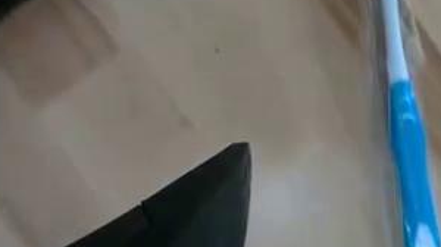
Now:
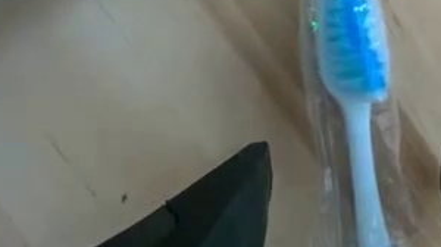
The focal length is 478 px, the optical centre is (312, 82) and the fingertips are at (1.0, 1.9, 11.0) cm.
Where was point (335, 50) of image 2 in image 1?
out of view
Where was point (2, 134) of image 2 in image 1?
[142, 12]
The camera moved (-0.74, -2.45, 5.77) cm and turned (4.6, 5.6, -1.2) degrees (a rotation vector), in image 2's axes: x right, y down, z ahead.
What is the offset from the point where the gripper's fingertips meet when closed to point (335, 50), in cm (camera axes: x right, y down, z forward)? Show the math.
Same point in image 1: out of view, so can't triangulate
Depth by eye ~ 10.3 cm
Right of the camera = (x - centre x) * depth / focal length = (335 - 312) * 10.3 / 478 = 0.5 cm
Down from the camera = (y - centre y) * depth / focal length = (50 - 82) * 10.3 / 478 = -0.7 cm
Offset = (right, down, depth) - fingertips = (0.5, -0.7, 10.3) - (1.0, 1.9, 11.0) = (-0.5, -2.6, -0.7) cm
Between the fingers? no
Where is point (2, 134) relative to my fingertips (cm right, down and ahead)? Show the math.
Same point in image 1: (142, 12)
Lens distortion: small
With the camera's turn undone = (142, 12) rotated by (-4.6, -5.6, 1.2) degrees = (90, 45)
Disparity in y = 45 - 134 = -89 px
Pixels from centre = 45 - 82 = -37 px
Depth = (focal length * move down - pixels from centre * move ahead) / disparity = (478 * (-2.45) - (-37) * 5.77) / (-89) = (-1171.1 - (-213.49)) / (-89) = -957.61 / (-89) = 10.8 cm
Right of the camera = (x - centre x) * depth / focal length = (2 - 312) * 10.8 / 478 = -7.0 cm
Down from the camera = (y - centre y) * depth / focal length = (134 - 82) * 10.8 / 478 = 1.2 cm
Offset = (right, down, depth) - fingertips = (-7.0, 1.2, 10.8) - (1.0, 1.9, 11.0) = (-8.0, -0.7, -0.2) cm
Between the fingers? no
